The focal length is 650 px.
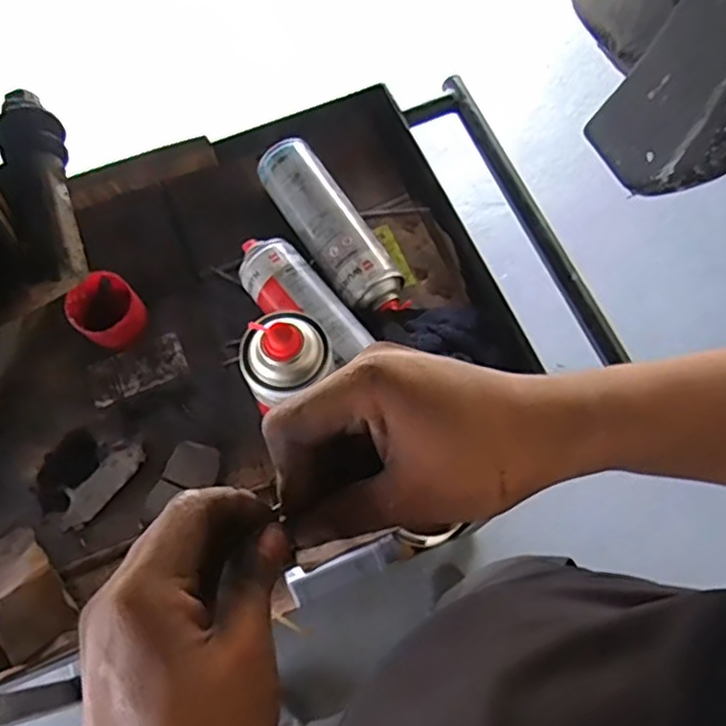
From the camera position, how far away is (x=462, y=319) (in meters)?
0.642

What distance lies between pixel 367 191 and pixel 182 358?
0.891 ft

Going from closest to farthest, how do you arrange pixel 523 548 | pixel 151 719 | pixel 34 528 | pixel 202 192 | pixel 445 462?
1. pixel 151 719
2. pixel 445 462
3. pixel 34 528
4. pixel 202 192
5. pixel 523 548

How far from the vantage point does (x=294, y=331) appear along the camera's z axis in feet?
1.430

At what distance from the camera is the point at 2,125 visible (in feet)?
0.880

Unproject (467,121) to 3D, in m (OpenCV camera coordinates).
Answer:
(0.122, -0.280, 0.751)

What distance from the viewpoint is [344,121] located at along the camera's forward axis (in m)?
0.723

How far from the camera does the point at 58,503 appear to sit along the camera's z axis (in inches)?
23.97

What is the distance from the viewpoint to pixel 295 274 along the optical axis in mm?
631

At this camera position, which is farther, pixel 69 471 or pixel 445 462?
pixel 69 471

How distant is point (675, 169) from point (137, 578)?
0.225 m

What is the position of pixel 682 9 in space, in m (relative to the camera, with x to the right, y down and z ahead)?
(0.089, -0.098, 0.180)

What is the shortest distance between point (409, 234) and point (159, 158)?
284 millimetres

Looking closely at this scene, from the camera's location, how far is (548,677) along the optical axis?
293mm

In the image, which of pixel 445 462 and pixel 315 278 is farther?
pixel 315 278

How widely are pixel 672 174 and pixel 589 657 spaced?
0.211 metres

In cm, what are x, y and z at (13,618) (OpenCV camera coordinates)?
(-30.2, 22.1, 56.0)

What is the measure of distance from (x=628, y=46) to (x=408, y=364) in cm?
13.7

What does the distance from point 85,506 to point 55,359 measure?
15.2cm

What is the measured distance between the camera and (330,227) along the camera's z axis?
64.0cm

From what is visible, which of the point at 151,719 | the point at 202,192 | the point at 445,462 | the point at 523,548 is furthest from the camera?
the point at 523,548

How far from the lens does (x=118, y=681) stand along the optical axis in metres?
0.221

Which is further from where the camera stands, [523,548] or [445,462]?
[523,548]
